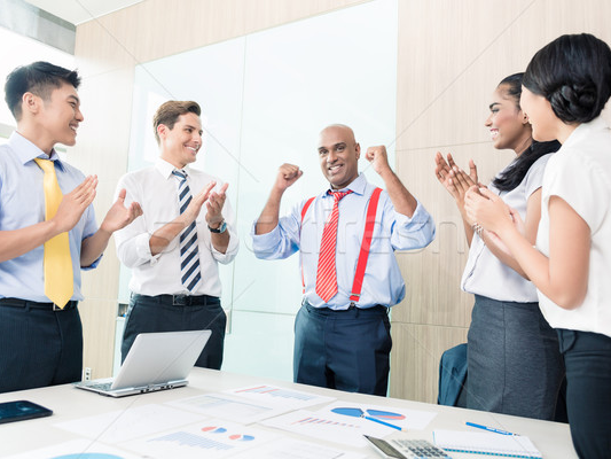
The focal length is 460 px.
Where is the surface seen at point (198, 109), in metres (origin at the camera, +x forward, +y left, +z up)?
(2.00, 0.47, 0.53)

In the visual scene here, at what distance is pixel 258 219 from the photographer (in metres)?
1.87

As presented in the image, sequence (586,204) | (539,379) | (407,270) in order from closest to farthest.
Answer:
1. (586,204)
2. (539,379)
3. (407,270)

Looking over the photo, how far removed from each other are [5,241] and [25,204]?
171mm

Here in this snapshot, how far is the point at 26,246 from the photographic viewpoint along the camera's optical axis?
125 cm

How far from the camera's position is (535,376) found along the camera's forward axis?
120 centimetres

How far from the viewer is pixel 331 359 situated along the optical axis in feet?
5.28

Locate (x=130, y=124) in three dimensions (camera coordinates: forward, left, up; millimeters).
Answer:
(2122, 815, 487)

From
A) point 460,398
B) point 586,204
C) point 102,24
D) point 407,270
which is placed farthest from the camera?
point 102,24

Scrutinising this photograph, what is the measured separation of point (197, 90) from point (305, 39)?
0.54m

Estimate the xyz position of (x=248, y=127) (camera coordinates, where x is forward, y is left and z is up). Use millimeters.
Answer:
(1960, 246, 435)

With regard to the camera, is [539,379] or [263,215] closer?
[539,379]

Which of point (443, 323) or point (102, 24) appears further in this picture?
point (102, 24)

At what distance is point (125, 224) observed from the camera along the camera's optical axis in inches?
60.0

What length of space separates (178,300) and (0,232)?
64cm

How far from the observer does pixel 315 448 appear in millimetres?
763

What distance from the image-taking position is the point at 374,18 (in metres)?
1.72

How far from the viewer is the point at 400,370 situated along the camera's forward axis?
1.70 m

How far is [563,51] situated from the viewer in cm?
85

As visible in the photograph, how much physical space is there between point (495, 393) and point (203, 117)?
156 cm

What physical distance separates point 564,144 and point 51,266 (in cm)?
135

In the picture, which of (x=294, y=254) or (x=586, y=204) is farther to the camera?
(x=294, y=254)

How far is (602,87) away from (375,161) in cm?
89
